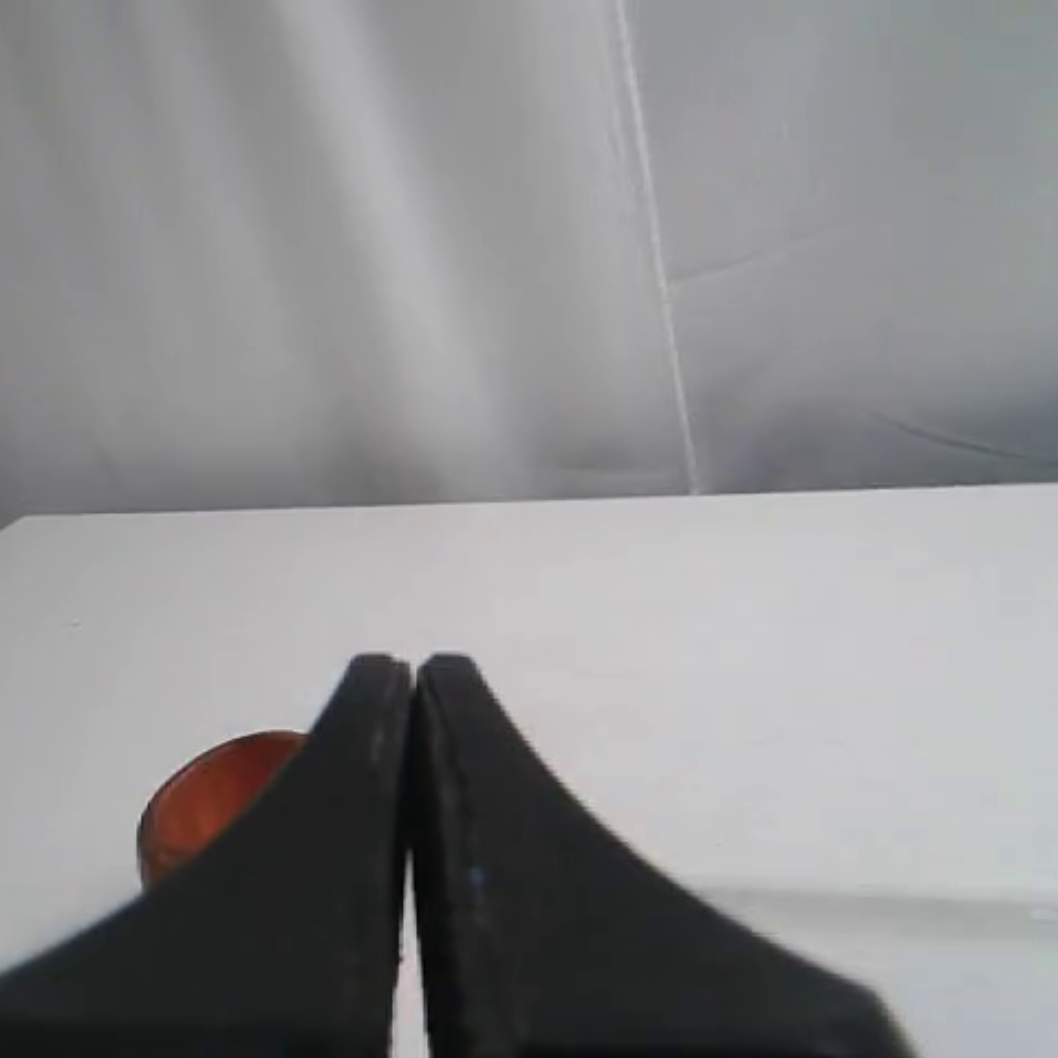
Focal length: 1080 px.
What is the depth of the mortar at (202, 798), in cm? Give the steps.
Actual size: about 8.5 cm
Edges: (137, 856), (279, 731)
Size in pixels = sqrt((279 - 137)^2 + (856 - 731)^2) = 189 px
Depth = focal length * actual size / size in pixels = 1080 * 8.5 / 189 = 48.6 cm
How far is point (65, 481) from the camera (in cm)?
124.6
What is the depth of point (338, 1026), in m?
0.051
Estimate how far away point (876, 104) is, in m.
0.729
